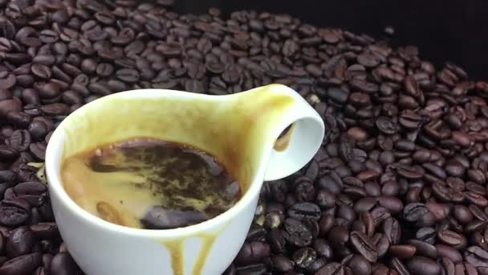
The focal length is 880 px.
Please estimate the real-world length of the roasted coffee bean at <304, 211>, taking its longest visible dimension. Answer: That's around 11 mm.
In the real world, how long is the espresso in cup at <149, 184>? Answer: Roughly 53 mm.
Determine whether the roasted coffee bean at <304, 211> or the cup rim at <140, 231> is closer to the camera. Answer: I'd say the cup rim.
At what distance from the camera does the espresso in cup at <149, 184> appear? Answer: Somewhere near 261 mm.
